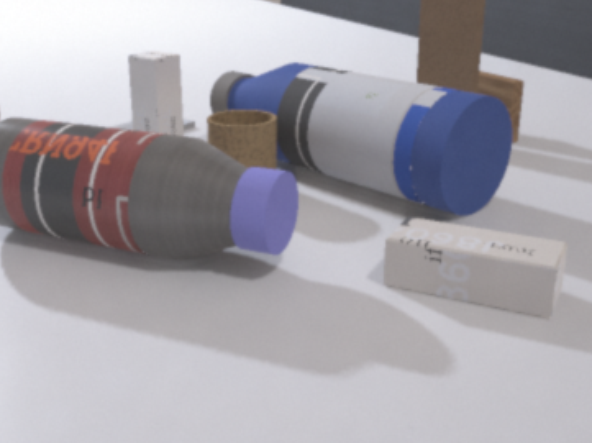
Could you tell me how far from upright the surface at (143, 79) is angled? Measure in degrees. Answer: 0°.
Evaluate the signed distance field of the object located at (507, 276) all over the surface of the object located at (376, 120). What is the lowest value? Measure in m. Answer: 0.037 m.
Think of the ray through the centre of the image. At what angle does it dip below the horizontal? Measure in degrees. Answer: 21°.
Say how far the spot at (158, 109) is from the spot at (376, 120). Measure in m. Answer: 0.138 m.
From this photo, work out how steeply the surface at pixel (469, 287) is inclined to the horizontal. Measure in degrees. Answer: 90°.
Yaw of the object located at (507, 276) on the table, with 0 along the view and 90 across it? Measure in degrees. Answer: 65°.
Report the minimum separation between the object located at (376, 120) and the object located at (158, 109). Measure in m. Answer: 0.016 m.
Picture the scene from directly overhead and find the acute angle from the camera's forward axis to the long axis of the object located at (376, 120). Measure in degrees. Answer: 44°.
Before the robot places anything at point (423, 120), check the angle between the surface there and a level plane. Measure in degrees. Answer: 49°.
